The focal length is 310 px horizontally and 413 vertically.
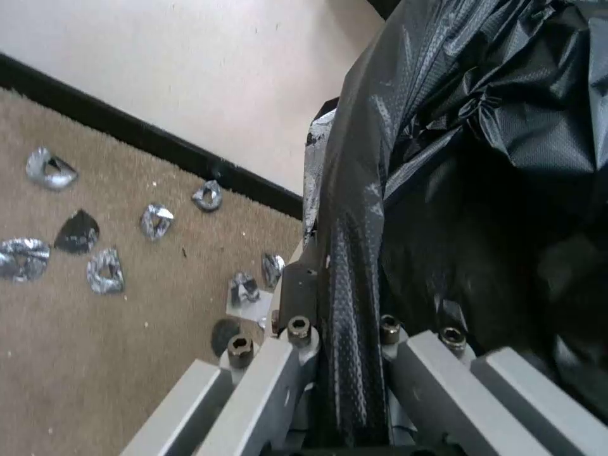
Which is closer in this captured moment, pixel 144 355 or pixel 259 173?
pixel 144 355

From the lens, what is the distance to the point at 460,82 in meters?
0.174

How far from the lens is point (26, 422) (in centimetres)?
37.7

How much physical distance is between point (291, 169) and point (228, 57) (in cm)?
21.5

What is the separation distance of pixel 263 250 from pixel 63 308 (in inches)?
13.34

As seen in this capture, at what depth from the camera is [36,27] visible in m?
0.454

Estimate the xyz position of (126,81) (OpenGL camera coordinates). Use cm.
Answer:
(-29.8, 18.6, -51.2)

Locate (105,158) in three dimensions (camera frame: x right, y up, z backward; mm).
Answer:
(-358, 96, -551)

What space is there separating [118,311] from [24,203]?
0.609 ft

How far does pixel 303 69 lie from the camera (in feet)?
1.643

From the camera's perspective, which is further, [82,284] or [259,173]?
[259,173]

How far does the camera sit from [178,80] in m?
0.512

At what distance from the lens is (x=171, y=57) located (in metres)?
0.486

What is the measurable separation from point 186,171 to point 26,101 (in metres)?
0.267

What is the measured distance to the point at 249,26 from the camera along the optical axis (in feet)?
1.501

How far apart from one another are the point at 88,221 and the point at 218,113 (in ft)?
0.829

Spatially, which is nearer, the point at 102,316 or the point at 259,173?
the point at 102,316

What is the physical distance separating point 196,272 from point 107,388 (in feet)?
0.612

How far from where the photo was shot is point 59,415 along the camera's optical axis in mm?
393

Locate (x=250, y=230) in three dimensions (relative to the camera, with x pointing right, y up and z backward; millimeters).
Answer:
(-114, -2, -652)

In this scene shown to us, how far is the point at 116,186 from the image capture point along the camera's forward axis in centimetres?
54.2
